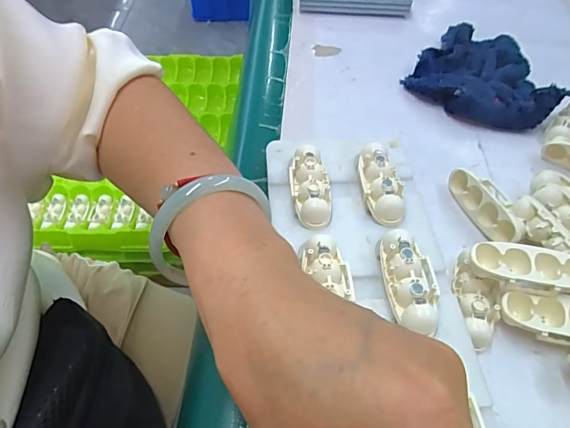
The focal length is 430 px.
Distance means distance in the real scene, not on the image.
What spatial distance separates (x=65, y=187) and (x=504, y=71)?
537mm

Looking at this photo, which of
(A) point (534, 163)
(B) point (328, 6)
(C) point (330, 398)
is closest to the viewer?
(C) point (330, 398)

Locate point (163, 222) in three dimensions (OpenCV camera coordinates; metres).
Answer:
(-0.054, 0.004, 0.191)

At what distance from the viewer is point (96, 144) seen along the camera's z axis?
25.5 cm

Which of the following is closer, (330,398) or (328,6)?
(330,398)

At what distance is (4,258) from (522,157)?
0.360 metres

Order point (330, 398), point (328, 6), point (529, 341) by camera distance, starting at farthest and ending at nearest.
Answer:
1. point (328, 6)
2. point (529, 341)
3. point (330, 398)

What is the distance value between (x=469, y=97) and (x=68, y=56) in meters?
0.291

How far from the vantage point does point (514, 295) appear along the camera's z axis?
0.242m

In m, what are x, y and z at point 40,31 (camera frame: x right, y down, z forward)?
(-0.136, -0.101, 0.238)

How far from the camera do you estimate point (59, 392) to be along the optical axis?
26.3 centimetres

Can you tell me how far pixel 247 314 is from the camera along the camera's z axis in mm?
140

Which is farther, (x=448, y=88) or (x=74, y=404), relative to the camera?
(x=448, y=88)

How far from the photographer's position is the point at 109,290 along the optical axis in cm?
40.8

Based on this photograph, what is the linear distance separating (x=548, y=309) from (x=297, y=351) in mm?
182

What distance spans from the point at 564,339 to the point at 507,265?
0.047 m

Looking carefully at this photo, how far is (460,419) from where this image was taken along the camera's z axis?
110mm

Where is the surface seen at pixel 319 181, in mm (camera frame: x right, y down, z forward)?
(22, -20, 272)

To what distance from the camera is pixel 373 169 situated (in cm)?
28.4

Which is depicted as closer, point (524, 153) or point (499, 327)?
point (499, 327)

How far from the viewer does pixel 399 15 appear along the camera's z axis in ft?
1.498

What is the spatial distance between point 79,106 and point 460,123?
28.5 cm

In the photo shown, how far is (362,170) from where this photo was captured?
0.288 meters
